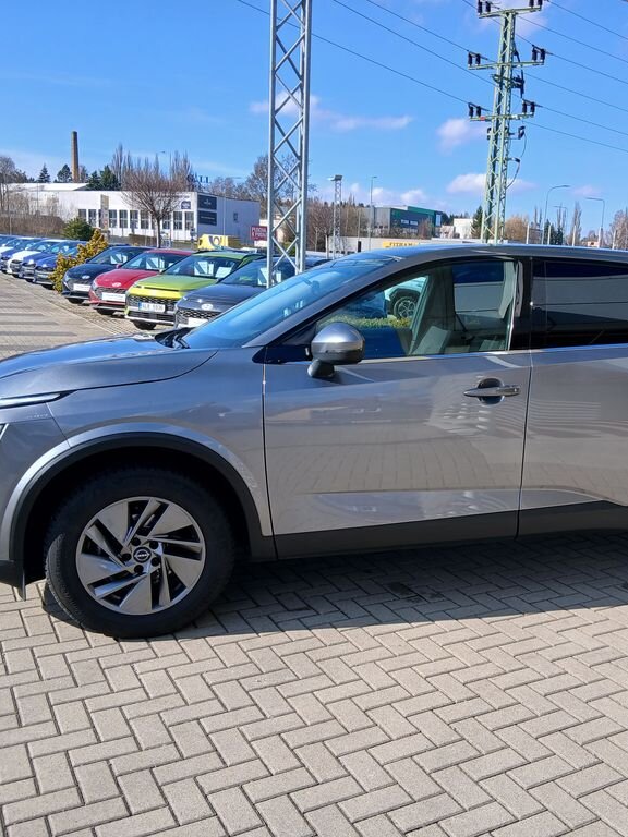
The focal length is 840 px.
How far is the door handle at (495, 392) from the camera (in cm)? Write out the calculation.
Edge pixels: (463, 393), (519, 389)
Physical size ≈ 23.1 cm
Size in the image = √((519 − 463)² + (393 − 389)²) = 56 px
Distance from the camera = focal length × physical size ÷ size in the image = 840 × 23.1 ÷ 56 = 346.5 cm
